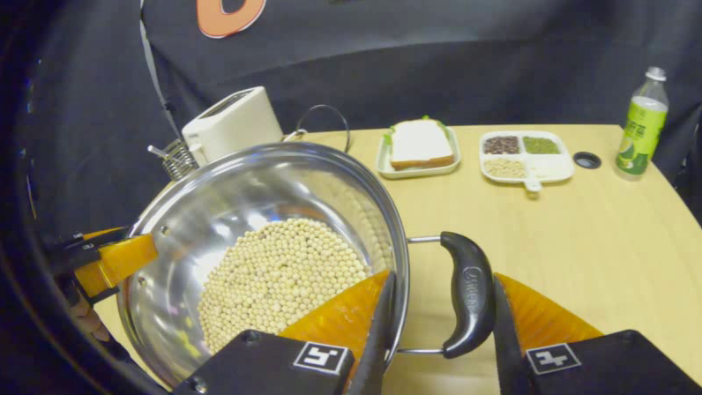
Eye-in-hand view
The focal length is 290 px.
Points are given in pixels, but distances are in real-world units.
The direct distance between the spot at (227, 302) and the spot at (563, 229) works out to 16.0 inches.
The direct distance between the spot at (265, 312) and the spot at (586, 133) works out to 25.5 inches.
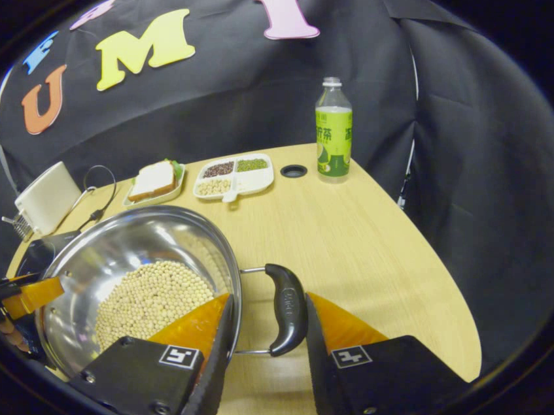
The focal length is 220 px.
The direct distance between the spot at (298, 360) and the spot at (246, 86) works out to 28.3 inches.
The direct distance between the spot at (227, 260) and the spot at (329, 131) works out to 10.7 inches.
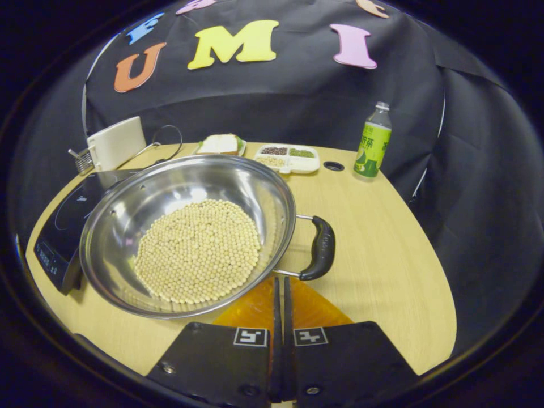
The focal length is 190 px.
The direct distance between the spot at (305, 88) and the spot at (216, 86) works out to 13.7 inches.
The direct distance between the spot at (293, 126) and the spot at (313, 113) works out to 4.0 inches.
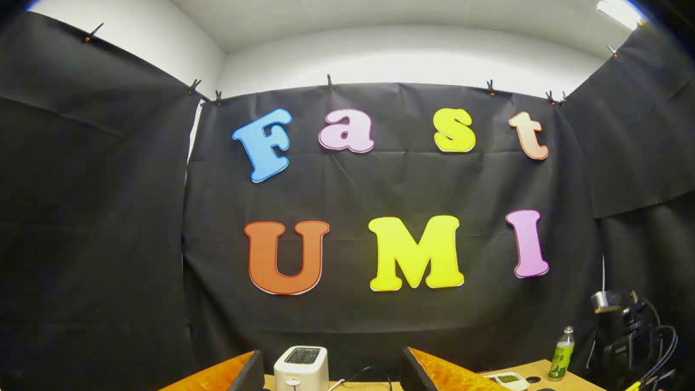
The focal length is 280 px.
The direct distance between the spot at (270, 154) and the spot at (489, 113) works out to 42.3 inches.
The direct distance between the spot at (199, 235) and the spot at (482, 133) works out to 51.6 inches.
